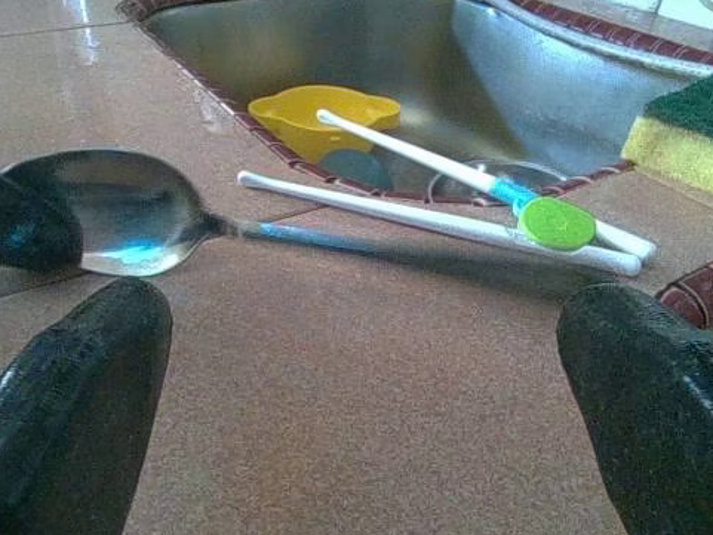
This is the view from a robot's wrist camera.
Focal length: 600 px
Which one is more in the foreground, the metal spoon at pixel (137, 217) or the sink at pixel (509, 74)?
the metal spoon
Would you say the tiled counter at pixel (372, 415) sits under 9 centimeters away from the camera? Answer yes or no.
no
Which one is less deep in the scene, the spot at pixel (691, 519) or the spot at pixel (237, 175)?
the spot at pixel (691, 519)
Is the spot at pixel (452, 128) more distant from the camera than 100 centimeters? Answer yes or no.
no
